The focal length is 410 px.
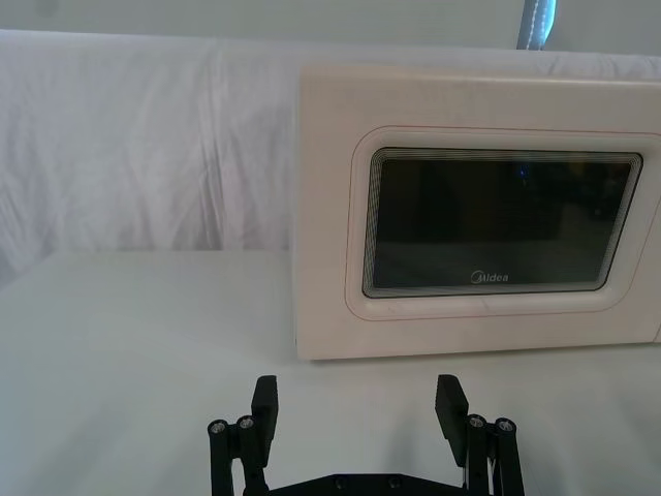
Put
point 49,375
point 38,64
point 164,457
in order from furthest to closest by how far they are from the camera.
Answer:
1. point 38,64
2. point 49,375
3. point 164,457

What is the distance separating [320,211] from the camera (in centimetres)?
30.3

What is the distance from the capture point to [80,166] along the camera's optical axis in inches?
24.07

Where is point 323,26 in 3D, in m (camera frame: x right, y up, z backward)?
(-0.019, 0.446, -0.814)

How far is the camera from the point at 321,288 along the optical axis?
329mm

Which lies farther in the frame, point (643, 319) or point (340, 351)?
point (643, 319)

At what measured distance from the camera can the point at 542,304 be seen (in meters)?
0.369

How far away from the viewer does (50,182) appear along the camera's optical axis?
2.012ft

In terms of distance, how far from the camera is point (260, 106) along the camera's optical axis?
61.7 cm

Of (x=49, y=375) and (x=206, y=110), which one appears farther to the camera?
(x=206, y=110)

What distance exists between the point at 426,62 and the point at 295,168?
16.67 inches

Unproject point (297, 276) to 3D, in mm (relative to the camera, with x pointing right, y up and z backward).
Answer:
(-28, -21, -321)

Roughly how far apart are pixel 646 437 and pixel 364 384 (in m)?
0.217

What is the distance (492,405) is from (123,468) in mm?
279

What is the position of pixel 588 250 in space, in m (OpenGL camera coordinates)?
(0.227, -0.001, -0.361)

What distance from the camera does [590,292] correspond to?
37.7cm

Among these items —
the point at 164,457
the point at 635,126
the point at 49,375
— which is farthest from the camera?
the point at 49,375

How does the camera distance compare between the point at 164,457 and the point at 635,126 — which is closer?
the point at 164,457

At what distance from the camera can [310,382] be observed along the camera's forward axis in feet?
1.170

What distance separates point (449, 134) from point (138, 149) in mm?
499

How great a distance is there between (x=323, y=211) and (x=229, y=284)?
0.872 feet

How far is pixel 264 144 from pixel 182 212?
17.3 cm

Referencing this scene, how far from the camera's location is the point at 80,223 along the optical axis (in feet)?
2.101
